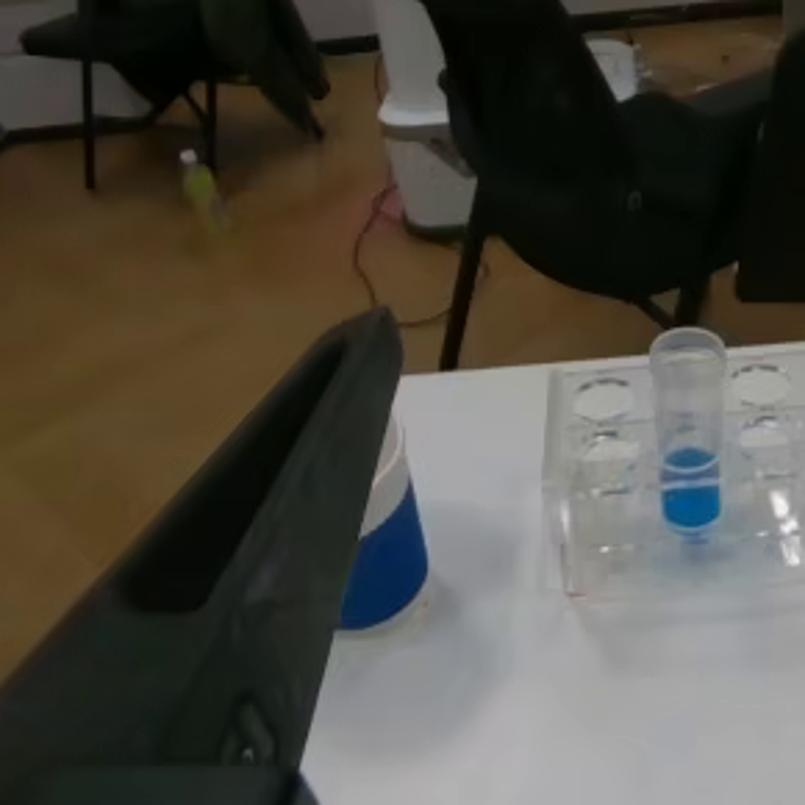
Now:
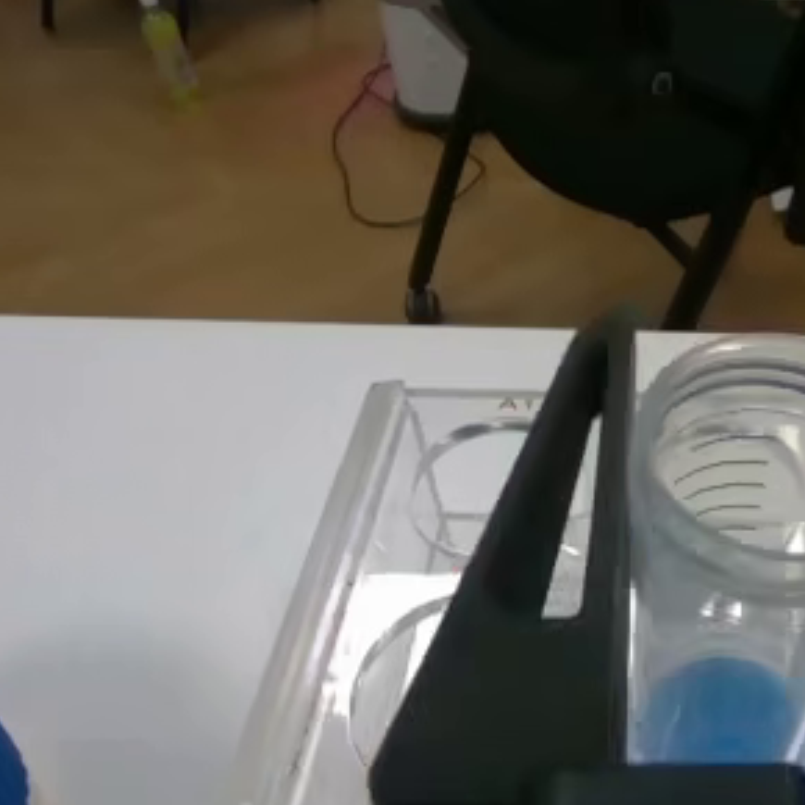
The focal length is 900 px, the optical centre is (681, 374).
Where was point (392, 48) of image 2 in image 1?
[398, 174]
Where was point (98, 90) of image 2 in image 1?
[143, 236]
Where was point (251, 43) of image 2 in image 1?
[269, 181]
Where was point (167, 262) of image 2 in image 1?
[230, 375]
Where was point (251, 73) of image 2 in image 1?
[273, 208]
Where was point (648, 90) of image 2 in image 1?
[625, 205]
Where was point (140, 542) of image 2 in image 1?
[430, 468]
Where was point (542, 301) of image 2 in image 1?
hidden
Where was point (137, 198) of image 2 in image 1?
[194, 325]
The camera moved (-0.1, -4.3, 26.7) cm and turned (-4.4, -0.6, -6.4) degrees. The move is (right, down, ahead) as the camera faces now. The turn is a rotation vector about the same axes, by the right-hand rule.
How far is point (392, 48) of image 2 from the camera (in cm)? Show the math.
Same point in image 1: (398, 174)
Lens distortion: small
With the camera's turn undone = (398, 174) rotated by (4.4, 0.6, 6.4) degrees = (431, 70)
Shift in x = 431 - 392 = 39 px
Pixels from centre = 431 - 681 = -250 px
Depth = (focal length * move right - pixels from centre * move ahead) / shift = (900 * (-0.1) - (-250) * 26.7) / 39 = (-90 - (-6675)) / 39 = 6585 / 39 = 168.8 cm
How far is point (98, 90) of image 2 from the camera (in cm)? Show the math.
Same point in image 1: (143, 236)
Lens distortion: small
With the camera's turn undone = (143, 236) rotated by (4.4, 0.6, 6.4) degrees = (169, 106)
Shift in x = 169 - 98 = 71 px
Pixels from centre = 169 - 681 = -512 px
Depth = (focal length * move right - pixels from centre * move ahead) / shift = (900 * (-0.1) - (-512) * 26.7) / 71 = (-90 - (-13670.4)) / 71 = 13580.4 / 71 = 191.3 cm
